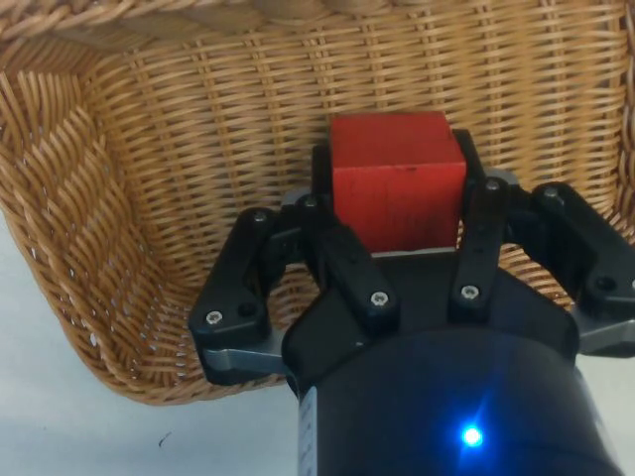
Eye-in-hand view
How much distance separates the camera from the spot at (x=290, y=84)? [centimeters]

roughly 26.8 cm

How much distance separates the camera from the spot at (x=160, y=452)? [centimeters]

roughly 41.7 cm

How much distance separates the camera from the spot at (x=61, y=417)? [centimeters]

roughly 39.3 cm

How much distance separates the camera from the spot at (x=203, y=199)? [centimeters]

roughly 29.7 cm

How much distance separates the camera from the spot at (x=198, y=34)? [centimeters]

roughly 25.3 cm

